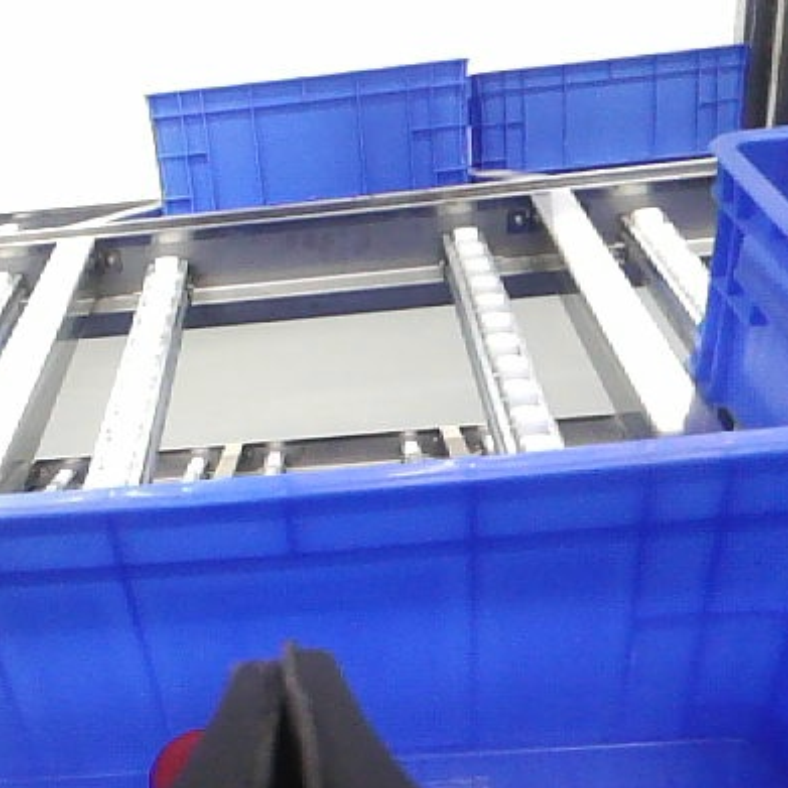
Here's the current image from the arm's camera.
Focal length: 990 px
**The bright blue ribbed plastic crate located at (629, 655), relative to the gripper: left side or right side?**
Confirmed: right.

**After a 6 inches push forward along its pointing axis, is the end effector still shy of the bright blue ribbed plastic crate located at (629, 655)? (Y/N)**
Y

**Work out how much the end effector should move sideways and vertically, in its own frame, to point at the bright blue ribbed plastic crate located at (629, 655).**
You'd move 5.9 inches right and 6.1 inches down.

